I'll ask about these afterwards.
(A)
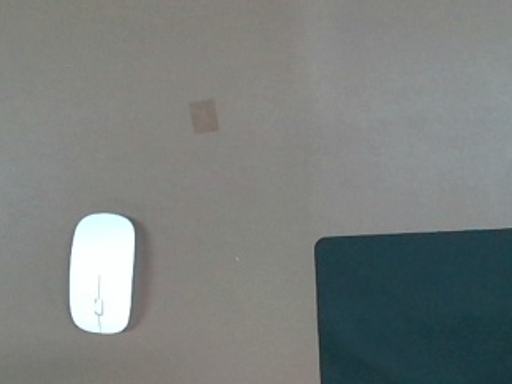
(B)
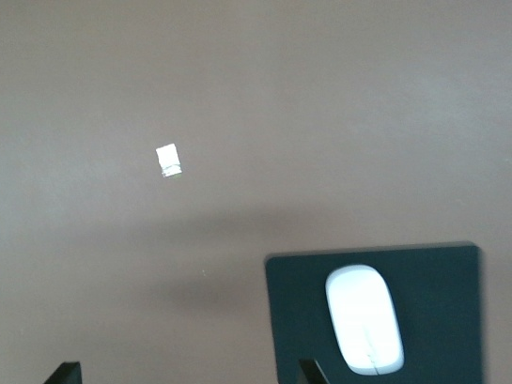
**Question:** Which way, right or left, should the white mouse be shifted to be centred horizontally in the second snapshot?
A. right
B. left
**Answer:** B

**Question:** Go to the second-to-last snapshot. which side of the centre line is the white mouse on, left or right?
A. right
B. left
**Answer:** B

